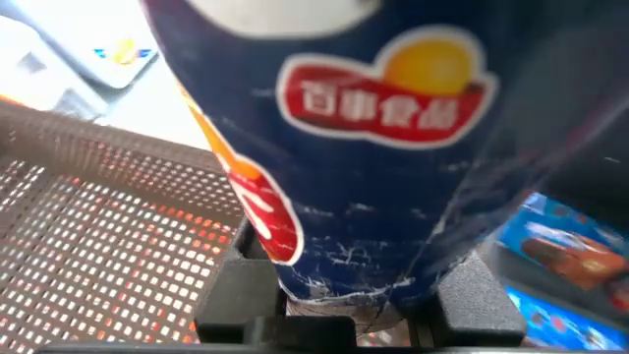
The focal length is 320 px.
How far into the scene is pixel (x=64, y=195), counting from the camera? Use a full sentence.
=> Pixel (x=64, y=195) appears at a camera distance of 357 mm.
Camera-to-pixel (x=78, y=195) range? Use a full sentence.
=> Pixel (x=78, y=195) has a depth from the camera of 355 mm.
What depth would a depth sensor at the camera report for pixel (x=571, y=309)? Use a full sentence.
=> The camera sees pixel (x=571, y=309) at a depth of 438 mm.
